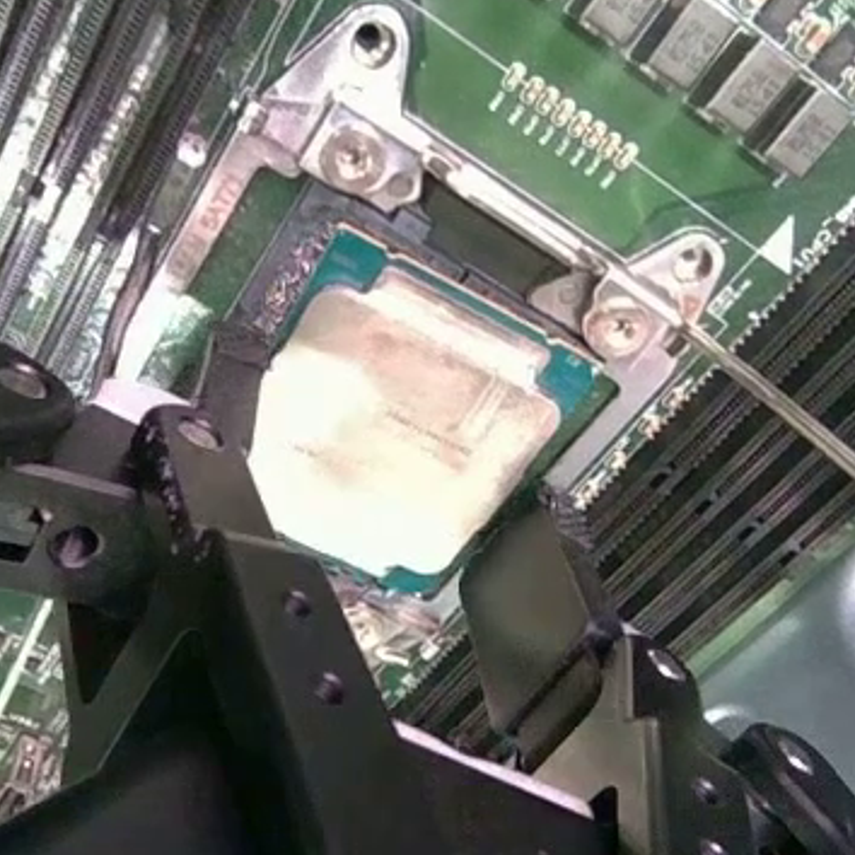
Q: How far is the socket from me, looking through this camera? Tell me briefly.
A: I'd say 128 millimeters.
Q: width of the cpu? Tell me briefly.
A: 45 millimeters
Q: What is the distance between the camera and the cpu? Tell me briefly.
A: 147 millimeters.
